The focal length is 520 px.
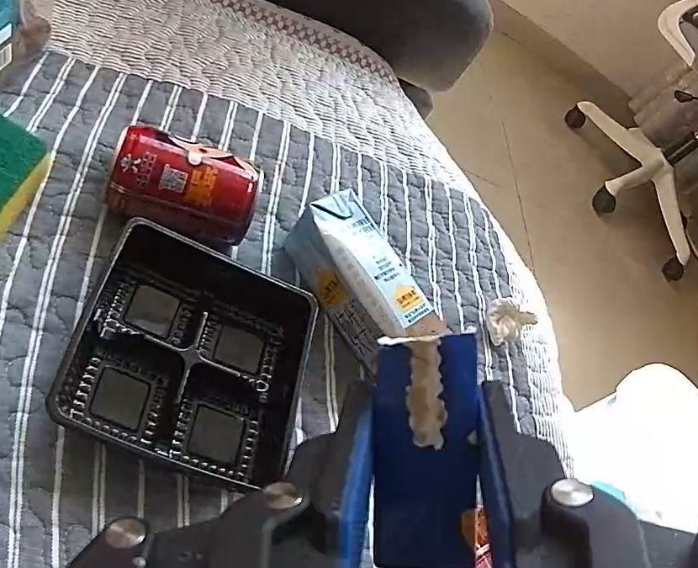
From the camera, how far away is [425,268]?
38.1cm

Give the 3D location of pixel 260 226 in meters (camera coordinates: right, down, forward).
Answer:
(-0.058, -0.037, 0.332)

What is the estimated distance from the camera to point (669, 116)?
4.550 feet

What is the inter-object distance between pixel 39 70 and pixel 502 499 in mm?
368

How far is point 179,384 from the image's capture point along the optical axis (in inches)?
10.08

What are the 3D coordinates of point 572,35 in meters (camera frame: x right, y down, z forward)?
(0.703, -0.810, 1.429)

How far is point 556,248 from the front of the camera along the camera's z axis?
992 mm

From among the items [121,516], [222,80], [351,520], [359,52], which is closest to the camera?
[351,520]

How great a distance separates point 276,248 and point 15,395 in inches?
7.23

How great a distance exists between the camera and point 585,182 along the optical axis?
47.75 inches

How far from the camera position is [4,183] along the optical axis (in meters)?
0.221

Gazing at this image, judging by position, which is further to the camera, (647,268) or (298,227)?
(647,268)

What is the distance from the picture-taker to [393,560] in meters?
0.105

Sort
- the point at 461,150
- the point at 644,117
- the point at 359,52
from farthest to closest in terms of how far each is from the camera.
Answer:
1. the point at 644,117
2. the point at 461,150
3. the point at 359,52

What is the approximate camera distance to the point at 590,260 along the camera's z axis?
1.046 m

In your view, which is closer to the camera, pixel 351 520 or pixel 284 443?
pixel 351 520

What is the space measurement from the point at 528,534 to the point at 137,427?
0.709 feet

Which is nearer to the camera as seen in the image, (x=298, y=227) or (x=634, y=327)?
(x=298, y=227)

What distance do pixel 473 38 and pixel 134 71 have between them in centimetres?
33.1

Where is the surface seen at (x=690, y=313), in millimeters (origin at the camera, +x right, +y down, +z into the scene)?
(954, 91, 1228)

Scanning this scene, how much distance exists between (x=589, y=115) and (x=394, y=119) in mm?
1139

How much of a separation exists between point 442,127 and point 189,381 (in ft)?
2.806

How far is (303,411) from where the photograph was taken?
28.4 cm
